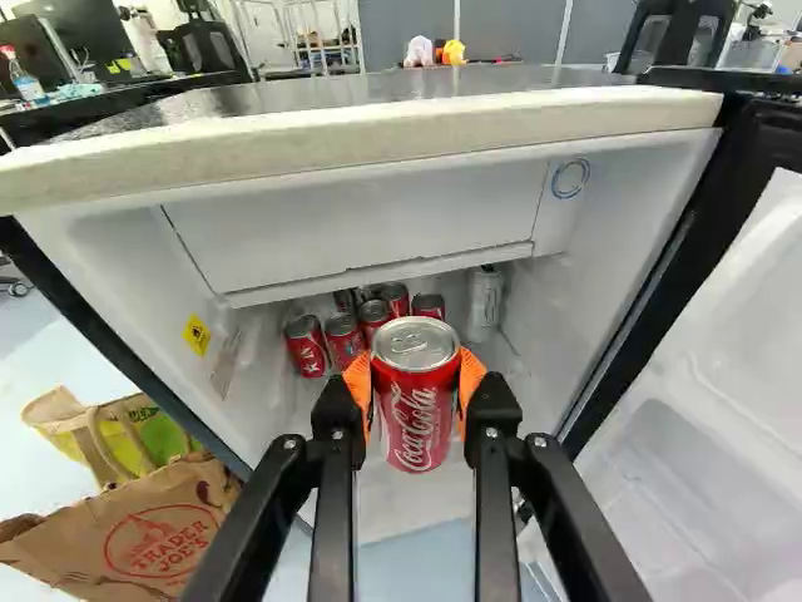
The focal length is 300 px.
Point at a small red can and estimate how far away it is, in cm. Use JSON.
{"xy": [427, 304], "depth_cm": 50.3}
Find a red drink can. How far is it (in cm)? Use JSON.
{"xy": [346, 344], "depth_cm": 46.9}
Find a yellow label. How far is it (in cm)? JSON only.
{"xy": [196, 332], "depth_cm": 26.3}
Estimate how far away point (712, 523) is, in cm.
22.0
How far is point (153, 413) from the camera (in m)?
0.68
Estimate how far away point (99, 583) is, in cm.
51.0
